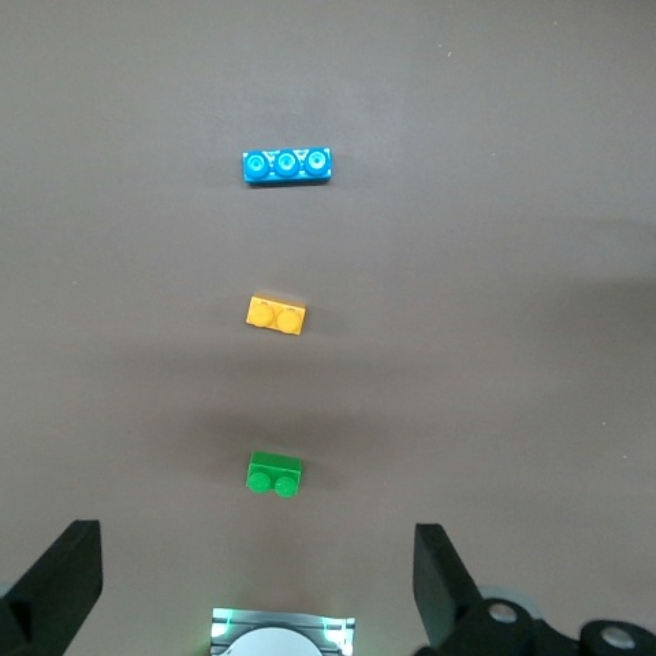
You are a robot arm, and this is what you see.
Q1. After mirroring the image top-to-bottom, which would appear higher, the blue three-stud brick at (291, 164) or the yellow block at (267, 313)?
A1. The yellow block

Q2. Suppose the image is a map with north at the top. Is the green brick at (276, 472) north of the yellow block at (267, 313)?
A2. No

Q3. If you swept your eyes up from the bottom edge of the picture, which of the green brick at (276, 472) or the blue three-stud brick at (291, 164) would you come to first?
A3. The green brick

